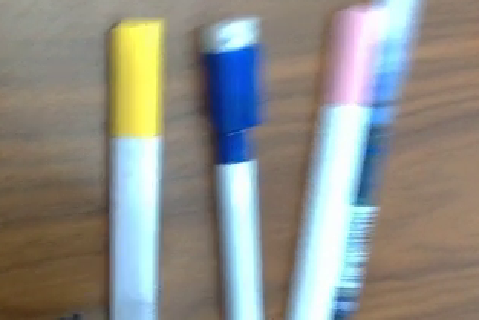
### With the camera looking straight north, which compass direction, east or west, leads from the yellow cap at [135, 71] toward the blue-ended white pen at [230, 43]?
east

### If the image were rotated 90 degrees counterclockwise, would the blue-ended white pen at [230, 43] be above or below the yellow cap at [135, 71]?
above

